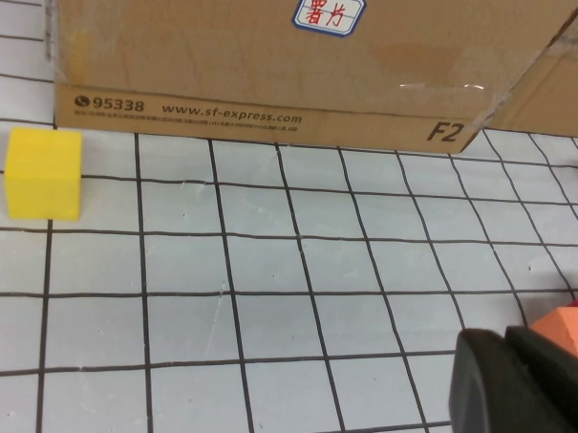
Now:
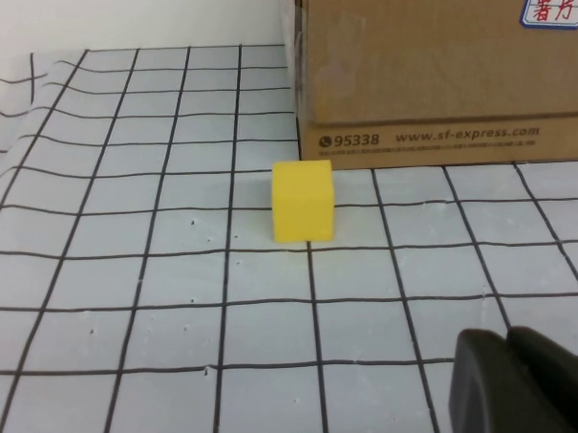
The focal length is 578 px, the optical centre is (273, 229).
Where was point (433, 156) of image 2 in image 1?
[200, 129]
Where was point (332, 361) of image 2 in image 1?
[56, 369]
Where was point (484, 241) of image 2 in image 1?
[233, 232]
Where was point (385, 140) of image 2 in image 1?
[150, 108]
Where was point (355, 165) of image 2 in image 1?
[117, 128]
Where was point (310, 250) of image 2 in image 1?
[51, 231]
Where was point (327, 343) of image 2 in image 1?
[52, 347]
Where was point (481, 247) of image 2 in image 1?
[228, 238]
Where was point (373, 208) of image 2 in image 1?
[129, 183]
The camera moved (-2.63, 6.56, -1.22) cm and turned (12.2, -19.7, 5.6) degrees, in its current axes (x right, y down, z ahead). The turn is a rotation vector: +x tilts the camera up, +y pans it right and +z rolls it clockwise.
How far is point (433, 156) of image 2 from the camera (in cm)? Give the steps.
In image 1: (200, 129)
Lens distortion: small
Without the rotation = (200, 129) rotated by (-12.2, 19.7, -5.6) degrees = (398, 251)
Shift in y = 251 - 156 = 95 px
Pixels from centre = 251 - 229 = 22 px
Depth = (focal length × move down - pixels from centre × move ahead) / shift = (578 × 6.56 - 22 × (-1.22)) / 95 = (3791.68 - (-26.84)) / 95 = 3818.52 / 95 = 40.2 cm
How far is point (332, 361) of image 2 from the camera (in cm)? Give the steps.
In image 1: (56, 369)
Lens distortion: small
Without the rotation = (56, 369) rotated by (-12.2, 19.7, -5.6) degrees = (277, 507)
Shift in y = 507 - 361 = 146 px
Pixels from centre = 507 - 229 = 278 px
Depth = (focal length × move down - pixels from centre × move ahead) / shift = (578 × 6.56 - 278 × (-1.22)) / 146 = (3791.68 - (-339.16)) / 146 = 4130.84 / 146 = 28.3 cm
